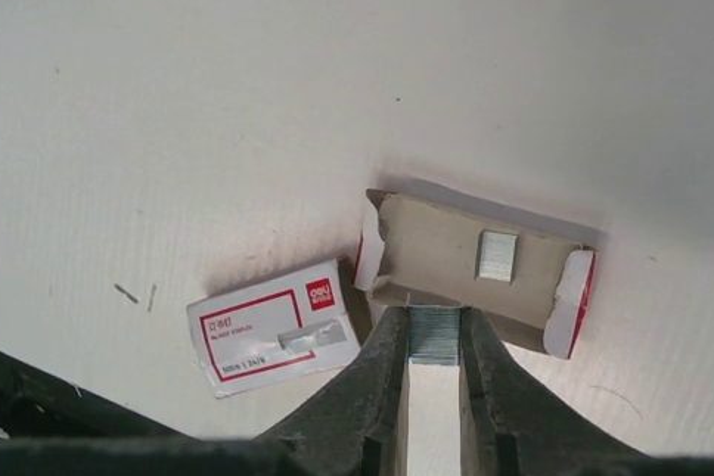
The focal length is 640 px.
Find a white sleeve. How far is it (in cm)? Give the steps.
Position in the image: (270, 332)
Endpoints: (260, 283), (285, 379)
Span in pixels = √((285 − 260)² + (379 − 283)²) = 99 px
Physical span ≈ 3.6 cm
Distance from the camera = focal length × physical span / span in pixels = 640 × 3.6 / 99 = 23.3 cm
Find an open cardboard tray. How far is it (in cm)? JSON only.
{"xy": [432, 246], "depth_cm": 22.1}
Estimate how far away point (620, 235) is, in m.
0.20
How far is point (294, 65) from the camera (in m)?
0.22
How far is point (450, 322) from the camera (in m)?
0.14
